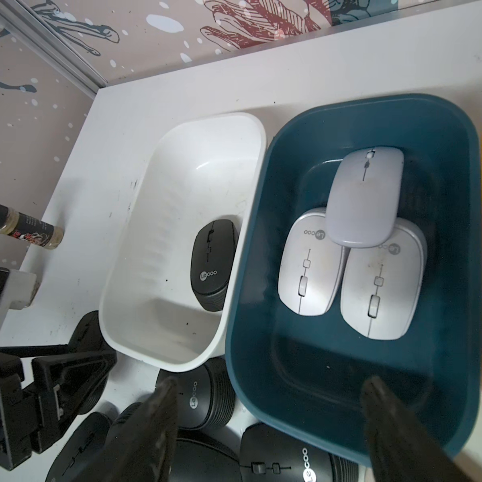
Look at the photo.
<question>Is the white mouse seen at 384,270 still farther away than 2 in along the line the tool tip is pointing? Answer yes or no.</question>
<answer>Yes</answer>
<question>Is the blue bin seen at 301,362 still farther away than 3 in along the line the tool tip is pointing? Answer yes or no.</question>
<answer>Yes</answer>
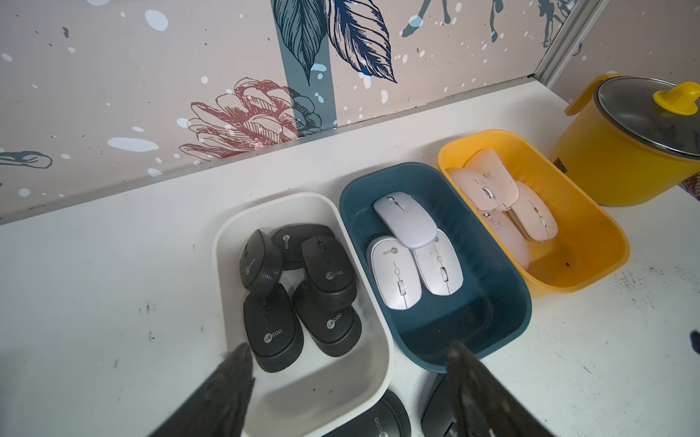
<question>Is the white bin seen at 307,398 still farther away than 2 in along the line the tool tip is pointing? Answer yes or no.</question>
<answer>Yes</answer>
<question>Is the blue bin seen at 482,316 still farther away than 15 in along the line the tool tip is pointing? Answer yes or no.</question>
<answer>No</answer>
